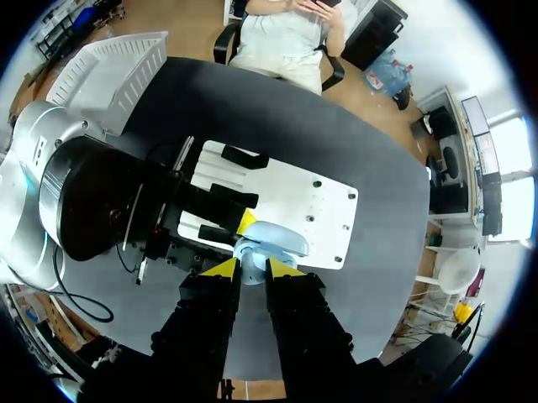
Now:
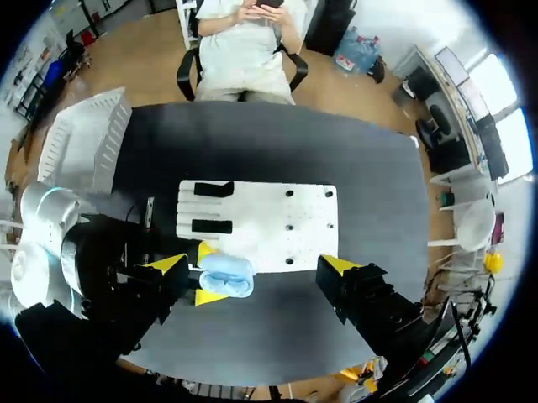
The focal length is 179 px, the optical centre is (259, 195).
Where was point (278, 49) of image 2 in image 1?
[319, 48]
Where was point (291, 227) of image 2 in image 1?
[311, 219]
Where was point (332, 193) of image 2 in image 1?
[354, 196]
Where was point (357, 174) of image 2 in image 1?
[377, 185]
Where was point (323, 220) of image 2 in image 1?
[341, 220]
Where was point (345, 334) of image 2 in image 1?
hidden
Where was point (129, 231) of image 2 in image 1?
[146, 172]
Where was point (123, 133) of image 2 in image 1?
[151, 78]
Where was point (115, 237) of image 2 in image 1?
[129, 172]
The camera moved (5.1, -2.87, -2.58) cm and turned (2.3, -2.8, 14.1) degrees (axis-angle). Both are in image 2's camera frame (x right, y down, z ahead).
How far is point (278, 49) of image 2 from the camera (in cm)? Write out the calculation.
Match in image 1: (319, 48)
Lens distortion: too large to triangulate
Estimated depth ≈ 70.5 cm
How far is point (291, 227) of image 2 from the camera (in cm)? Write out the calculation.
Match in image 1: (311, 219)
Lens distortion: small
With the camera's turn undone = (311, 219) rotated by (-2.3, 2.8, -14.1) degrees = (326, 212)
Disparity in x = 326 − 291 = 35 px
Pixels from centre = 326 − 259 = 67 px
Depth = (focal length × move right − pixels from centre × move ahead) / disparity = (179 × 5.1 − 67 × (-2.58)) / 35 = (912.9 − (-172.86)) / 35 = 1085.76 / 35 = 31.0 cm
